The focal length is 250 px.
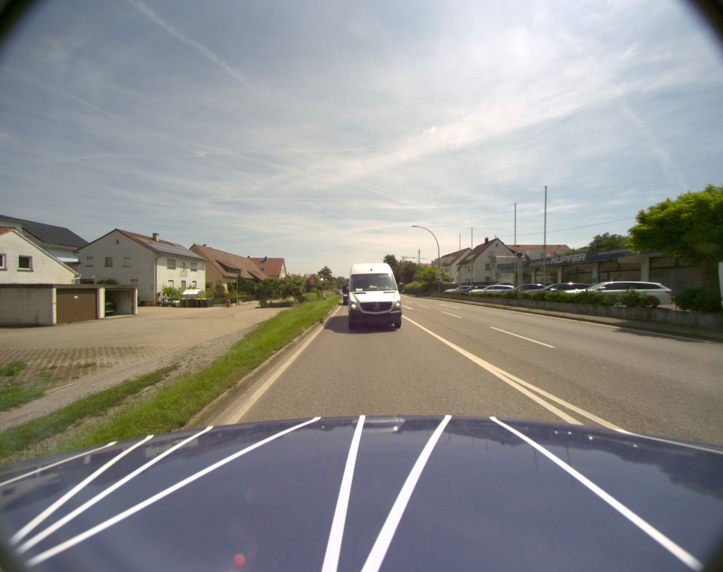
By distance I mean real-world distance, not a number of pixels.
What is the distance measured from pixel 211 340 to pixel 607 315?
54.0 ft

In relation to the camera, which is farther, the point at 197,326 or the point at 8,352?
the point at 197,326

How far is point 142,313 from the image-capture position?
24.0 metres

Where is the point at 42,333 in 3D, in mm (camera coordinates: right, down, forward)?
(-17154, 2380, 13598)

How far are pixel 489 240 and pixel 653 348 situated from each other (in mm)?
56474

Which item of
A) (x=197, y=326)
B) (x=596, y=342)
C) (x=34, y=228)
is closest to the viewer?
(x=596, y=342)

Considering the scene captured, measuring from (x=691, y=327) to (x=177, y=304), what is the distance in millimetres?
39560

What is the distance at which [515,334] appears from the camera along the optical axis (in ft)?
28.0

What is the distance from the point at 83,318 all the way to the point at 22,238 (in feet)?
27.0

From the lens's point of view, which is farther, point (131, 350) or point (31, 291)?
point (31, 291)

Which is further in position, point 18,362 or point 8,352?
point 8,352

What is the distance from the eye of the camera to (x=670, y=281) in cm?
1881

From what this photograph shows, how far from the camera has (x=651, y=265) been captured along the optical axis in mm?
19903

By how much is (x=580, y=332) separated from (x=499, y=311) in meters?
7.15

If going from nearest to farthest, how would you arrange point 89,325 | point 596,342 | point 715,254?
1. point 596,342
2. point 715,254
3. point 89,325

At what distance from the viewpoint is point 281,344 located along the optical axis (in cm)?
675

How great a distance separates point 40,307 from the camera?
15.4m

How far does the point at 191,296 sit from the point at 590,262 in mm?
43183

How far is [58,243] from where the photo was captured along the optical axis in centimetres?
3144

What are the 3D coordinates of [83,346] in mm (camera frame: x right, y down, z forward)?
(-10842, 2219, 9854)

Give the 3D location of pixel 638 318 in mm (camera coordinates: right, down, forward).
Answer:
(10008, 1070, 9214)

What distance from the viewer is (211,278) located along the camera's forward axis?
47.1 metres

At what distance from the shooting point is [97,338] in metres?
11.6
